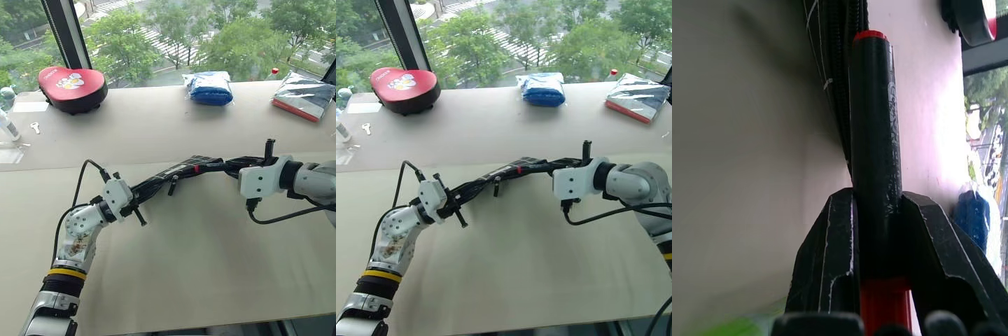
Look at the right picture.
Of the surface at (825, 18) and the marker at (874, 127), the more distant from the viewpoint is the surface at (825, 18).
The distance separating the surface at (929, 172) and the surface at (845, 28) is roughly 0.34 meters.
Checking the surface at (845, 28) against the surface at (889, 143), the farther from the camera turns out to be the surface at (845, 28).
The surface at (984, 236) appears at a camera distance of 0.40 meters.
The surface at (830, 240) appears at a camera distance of 0.07 meters.
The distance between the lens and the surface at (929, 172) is 0.43 meters.
